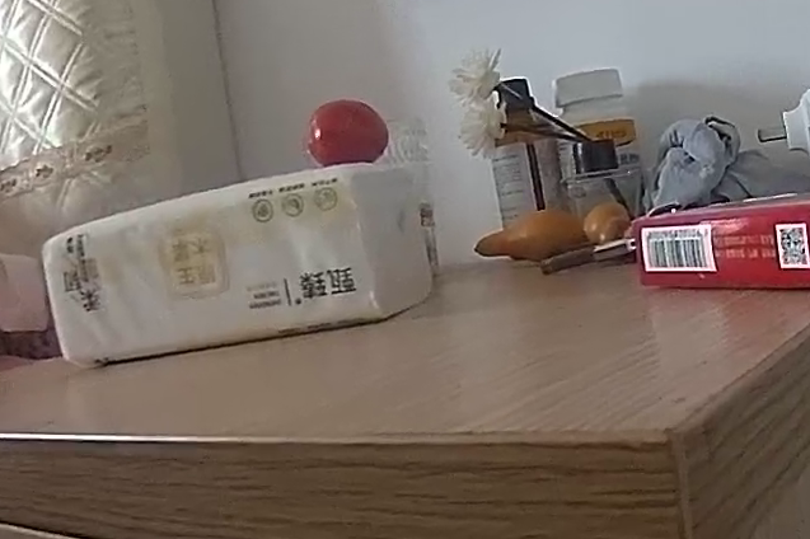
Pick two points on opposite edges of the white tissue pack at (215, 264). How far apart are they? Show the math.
True size: about 14.8 cm
Endpoints: (50, 291), (422, 231)
Size in pixels = sqrt((422 - 50)^2 + (291 - 231)^2) = 377 px
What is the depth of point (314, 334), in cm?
33.1
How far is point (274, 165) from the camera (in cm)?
74.7
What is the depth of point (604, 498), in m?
0.124
